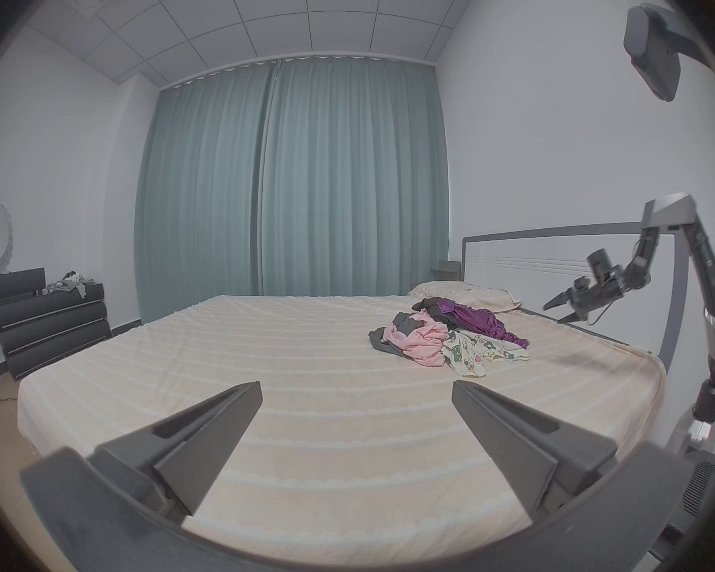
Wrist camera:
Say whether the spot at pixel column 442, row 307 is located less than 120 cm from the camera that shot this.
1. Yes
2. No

1

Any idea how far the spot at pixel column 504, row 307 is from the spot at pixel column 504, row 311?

20 mm

